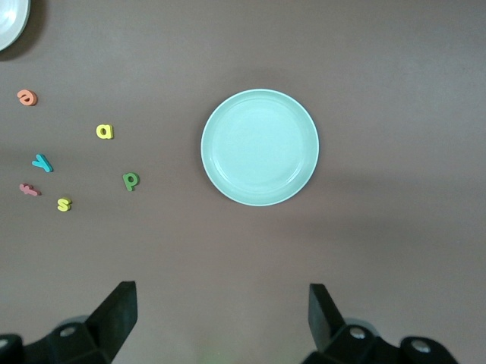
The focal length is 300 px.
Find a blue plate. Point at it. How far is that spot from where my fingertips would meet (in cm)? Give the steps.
Where the fingertips would meet: pixel (225, 290), depth ~ 16.4 cm
Blue plate: pixel (260, 140), depth ~ 51.1 cm
Forward = object depth - fingertip depth = 51.1 - 16.4 = 34.7 cm
Right of the fingertips ~ 3.8 cm
Down from the fingertips ~ -13.4 cm
Straight-line distance = sqrt(forward**2 + right**2 + down**2) = sqrt(34.7**2 + 3.8**2 + (-13.4)**2) = 37.4 cm
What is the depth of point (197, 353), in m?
0.64
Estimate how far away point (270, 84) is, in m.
0.49
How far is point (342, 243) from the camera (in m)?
0.57
